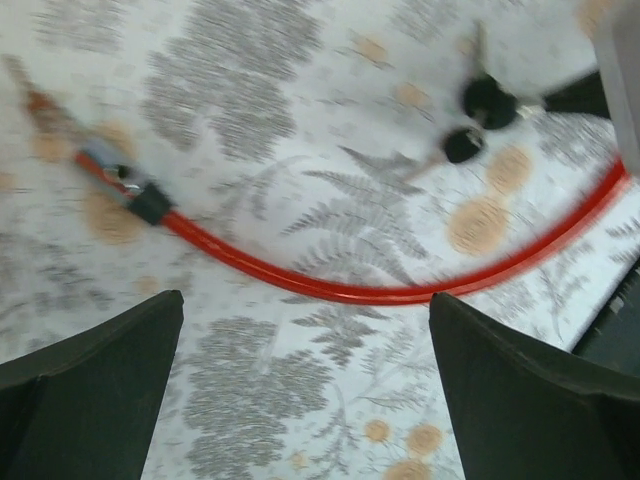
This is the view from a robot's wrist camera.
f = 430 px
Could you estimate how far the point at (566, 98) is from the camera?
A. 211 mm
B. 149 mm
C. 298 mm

A.

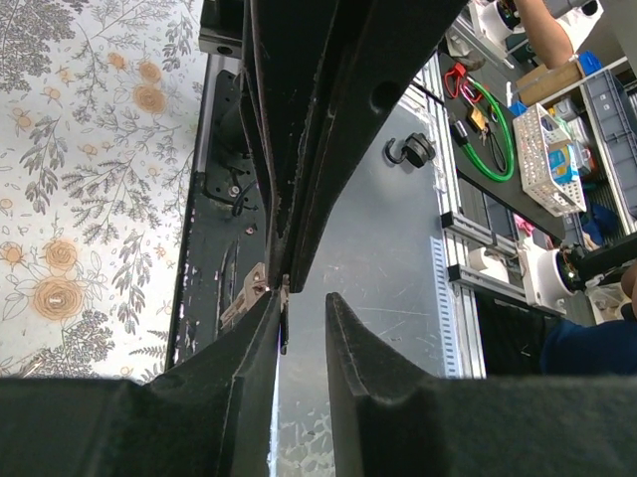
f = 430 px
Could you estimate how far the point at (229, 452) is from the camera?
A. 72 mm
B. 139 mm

A.

